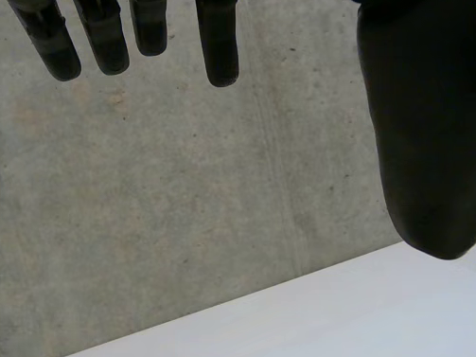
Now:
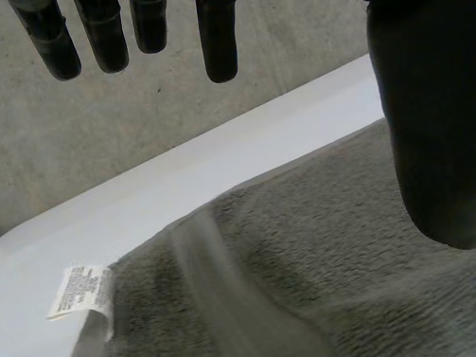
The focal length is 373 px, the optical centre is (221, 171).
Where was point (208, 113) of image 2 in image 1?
[226, 286]
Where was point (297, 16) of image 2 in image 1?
[322, 210]
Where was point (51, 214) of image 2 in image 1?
out of view
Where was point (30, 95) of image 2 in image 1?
[68, 252]
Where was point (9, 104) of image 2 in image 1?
[48, 258]
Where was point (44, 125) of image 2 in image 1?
[73, 280]
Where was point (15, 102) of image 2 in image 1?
[53, 257]
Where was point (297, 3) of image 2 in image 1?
[323, 199]
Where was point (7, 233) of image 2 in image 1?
out of view
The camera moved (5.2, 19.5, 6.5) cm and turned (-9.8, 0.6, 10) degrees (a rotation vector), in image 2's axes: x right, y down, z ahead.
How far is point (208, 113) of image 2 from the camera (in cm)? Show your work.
Match in image 1: (226, 286)
Lens distortion: small
Corrected for the turn = (226, 286) rotated by (9.8, -0.6, -10) degrees = (236, 217)
Disparity in y = 217 - 113 = 104 px
Pixels from centre = 217 - 171 = 46 px
Depth = (focal length × move down - pixels from centre × move ahead) / disparity = (373 × 19.5 - 46 × 6.5) / 104 = (7273.5 - 299) / 104 = 6974.5 / 104 = 67.1 cm
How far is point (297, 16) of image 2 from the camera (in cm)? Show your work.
Match in image 1: (322, 210)
Lens distortion: small
Corrected for the turn = (322, 210) rotated by (9.8, -0.6, -10) degrees = (318, 129)
Disparity in y = 129 - 16 = 113 px
Pixels from centre = 129 - 171 = -42 px
Depth = (focal length × move down - pixels from centre × move ahead) / disparity = (373 × 19.5 - (-42) × 6.5) / 113 = (7273.5 - (-273)) / 113 = 7546.5 / 113 = 66.8 cm
